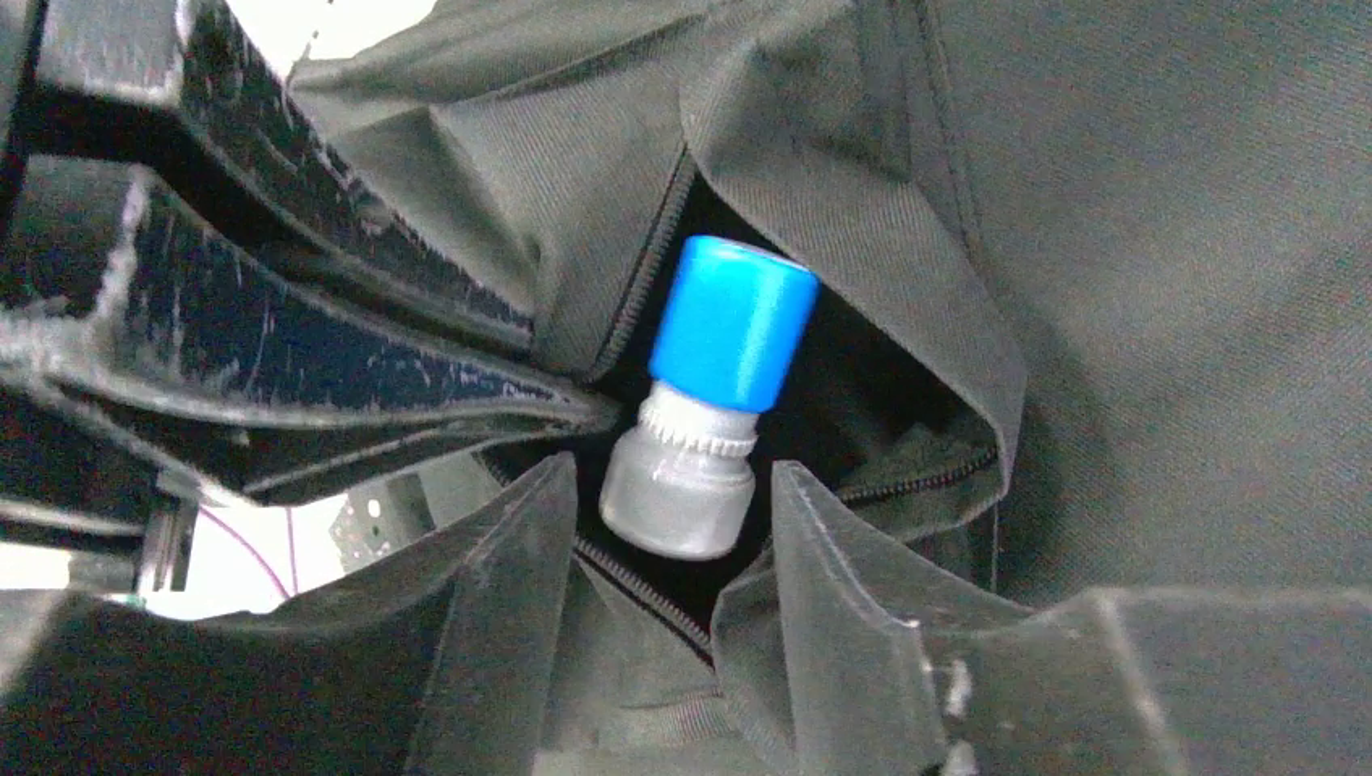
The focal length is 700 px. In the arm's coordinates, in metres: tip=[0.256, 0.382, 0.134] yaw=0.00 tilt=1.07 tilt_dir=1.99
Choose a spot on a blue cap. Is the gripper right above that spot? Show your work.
Blue cap: at (740, 303)
Going straight down, the gripper lands at: (671, 472)
Offset right in the image ≈ 0.018 m
Offset up in the image ≈ 0.034 m
Image right, in the arm's axes = (cos(yaw), sin(yaw)) = (cos(0.00), sin(0.00)) = (1.000, 0.000)
Image up, in the arm's axes = (-sin(yaw), cos(yaw)) = (0.000, 1.000)
Move = offset right * image right + offset up * image up = 0.018 * (1.000, 0.000) + 0.034 * (0.000, 1.000) = (0.018, 0.034) m
New position = tip + move = (0.256, 0.382) + (0.018, 0.034) = (0.274, 0.416) m
Length of the move = sqrt(0.018^2 + 0.034^2) = 0.038 m
Lined up (within 0.02 m)? 0.038 >= 0.02, so no
